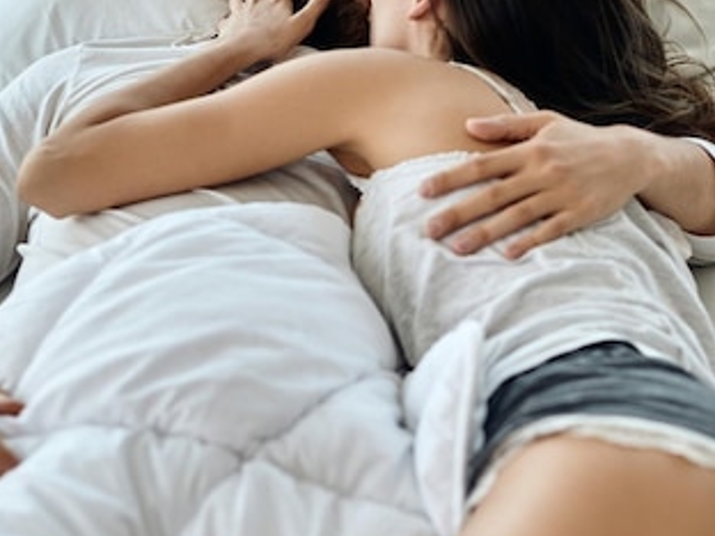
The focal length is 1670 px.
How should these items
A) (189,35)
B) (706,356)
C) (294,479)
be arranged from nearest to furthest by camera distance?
(294,479)
(706,356)
(189,35)

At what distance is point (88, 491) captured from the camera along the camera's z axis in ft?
3.53

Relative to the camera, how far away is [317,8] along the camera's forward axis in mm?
1580

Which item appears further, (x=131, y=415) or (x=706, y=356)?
(x=706, y=356)

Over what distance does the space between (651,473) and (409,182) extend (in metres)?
0.38

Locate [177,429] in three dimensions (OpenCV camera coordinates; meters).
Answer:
(-0.12, 0.11, 1.12)

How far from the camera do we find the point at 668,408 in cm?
109

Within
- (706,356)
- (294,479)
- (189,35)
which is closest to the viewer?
(294,479)

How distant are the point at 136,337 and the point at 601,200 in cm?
40

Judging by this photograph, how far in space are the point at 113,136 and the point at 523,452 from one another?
0.48 metres

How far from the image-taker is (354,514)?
3.58ft

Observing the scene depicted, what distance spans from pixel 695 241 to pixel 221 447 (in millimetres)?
582

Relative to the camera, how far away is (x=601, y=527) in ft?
3.37

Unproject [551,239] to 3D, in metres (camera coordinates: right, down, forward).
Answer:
(0.15, -0.02, 1.30)

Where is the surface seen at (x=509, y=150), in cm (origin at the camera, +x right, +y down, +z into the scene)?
(12, -9, 133)

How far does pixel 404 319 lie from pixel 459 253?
70 mm

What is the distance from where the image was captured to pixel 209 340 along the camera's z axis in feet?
3.83

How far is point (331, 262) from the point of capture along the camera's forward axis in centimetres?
131

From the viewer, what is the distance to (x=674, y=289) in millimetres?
1348

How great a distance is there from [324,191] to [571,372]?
38 cm

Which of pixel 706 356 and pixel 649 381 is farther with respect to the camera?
pixel 706 356

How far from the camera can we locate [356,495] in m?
1.11

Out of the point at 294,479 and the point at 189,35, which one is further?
the point at 189,35
